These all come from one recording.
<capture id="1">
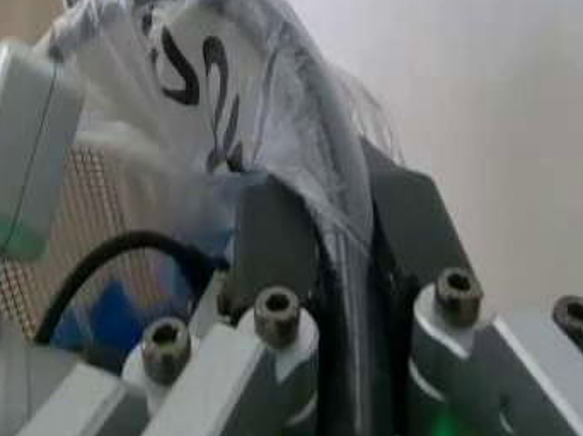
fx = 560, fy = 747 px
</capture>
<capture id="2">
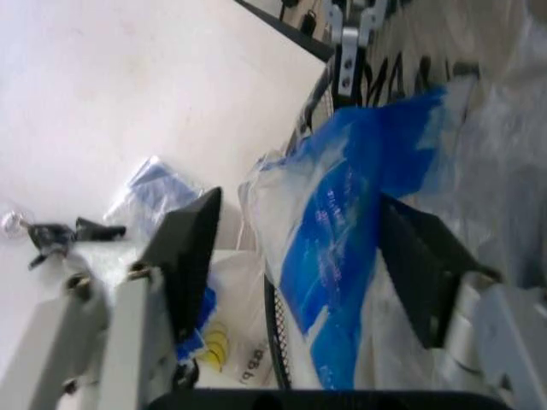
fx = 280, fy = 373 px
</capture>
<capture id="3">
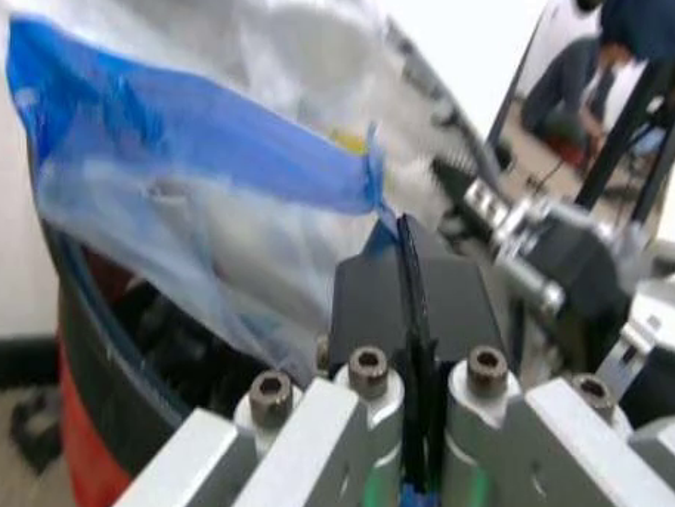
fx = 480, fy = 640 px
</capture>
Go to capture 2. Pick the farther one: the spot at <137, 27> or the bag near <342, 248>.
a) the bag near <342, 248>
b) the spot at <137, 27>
b
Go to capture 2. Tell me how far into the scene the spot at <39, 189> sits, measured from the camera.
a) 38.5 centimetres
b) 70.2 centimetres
a
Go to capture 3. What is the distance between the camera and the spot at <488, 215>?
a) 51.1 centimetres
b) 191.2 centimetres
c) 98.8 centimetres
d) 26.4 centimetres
d
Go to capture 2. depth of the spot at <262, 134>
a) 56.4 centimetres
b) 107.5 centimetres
a
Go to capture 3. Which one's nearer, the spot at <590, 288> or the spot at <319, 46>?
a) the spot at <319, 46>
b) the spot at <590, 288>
b
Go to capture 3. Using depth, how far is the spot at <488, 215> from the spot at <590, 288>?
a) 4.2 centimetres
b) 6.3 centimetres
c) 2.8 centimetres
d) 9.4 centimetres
b
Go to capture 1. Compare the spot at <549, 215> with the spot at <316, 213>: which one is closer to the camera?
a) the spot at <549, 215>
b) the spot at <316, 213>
b
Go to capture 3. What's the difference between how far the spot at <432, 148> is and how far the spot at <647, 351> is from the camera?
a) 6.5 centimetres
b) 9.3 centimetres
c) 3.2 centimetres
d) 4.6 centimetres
b
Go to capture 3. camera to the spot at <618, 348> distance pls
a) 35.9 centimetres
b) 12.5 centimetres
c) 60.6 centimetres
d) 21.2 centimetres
d
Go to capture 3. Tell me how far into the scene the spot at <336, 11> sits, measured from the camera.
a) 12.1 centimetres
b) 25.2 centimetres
b
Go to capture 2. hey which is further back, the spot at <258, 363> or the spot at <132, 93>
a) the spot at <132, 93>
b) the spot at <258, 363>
a
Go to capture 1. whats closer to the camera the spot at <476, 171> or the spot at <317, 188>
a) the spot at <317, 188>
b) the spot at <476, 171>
a
